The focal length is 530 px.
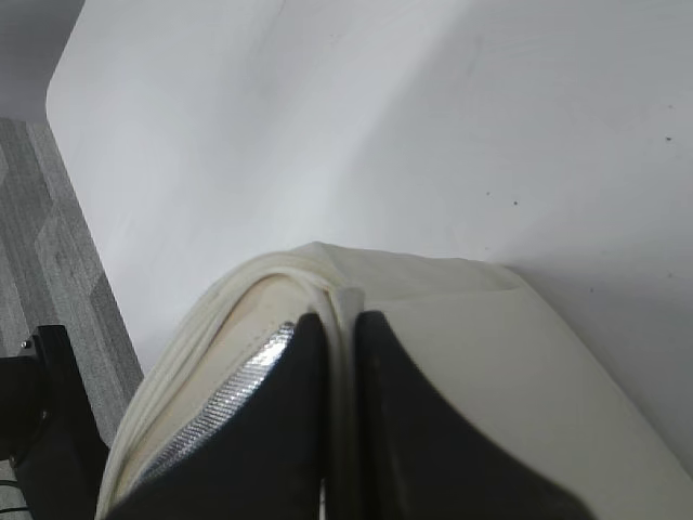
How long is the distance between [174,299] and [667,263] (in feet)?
0.98

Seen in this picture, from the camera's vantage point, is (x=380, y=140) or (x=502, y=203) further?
(x=380, y=140)

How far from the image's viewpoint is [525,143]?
0.659 ft

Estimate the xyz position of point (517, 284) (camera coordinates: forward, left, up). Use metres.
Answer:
(0.199, -0.063, -0.016)

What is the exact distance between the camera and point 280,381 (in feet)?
0.28

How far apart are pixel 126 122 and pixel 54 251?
232.8 centimetres

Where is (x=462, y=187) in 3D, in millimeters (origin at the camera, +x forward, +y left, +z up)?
(218, -47, 21)

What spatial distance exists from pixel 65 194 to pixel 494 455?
266.1cm

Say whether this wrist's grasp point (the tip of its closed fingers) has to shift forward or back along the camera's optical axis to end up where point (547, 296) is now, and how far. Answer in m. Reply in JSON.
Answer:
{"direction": "forward", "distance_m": 0.072}

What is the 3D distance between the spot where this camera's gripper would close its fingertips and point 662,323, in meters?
0.11

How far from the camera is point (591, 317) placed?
7.18 inches

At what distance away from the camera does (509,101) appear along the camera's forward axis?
0.21 m

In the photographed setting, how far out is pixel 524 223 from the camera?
7.86 inches

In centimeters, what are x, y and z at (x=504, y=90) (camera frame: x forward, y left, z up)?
(20.8, -6.0, 5.8)

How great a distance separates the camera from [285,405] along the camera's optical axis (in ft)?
0.26

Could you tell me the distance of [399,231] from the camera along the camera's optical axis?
23.9 cm

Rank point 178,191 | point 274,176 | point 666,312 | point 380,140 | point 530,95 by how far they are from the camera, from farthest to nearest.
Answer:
point 178,191, point 274,176, point 380,140, point 530,95, point 666,312

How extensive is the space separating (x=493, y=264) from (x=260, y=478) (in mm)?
161

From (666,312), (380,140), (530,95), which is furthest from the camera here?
(380,140)

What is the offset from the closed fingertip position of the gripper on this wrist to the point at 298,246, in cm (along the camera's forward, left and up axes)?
(16.3, 2.6, 2.2)

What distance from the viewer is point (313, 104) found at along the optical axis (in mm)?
281

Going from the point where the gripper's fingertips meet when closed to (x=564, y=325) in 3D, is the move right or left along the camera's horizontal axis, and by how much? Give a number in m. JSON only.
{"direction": "right", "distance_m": 0.077}

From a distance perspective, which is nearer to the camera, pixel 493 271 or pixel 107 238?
pixel 493 271

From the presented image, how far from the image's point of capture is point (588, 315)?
18.3 cm

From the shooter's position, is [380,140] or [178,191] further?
[178,191]

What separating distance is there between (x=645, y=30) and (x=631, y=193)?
5.3 cm

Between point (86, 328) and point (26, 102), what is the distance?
1.74 metres
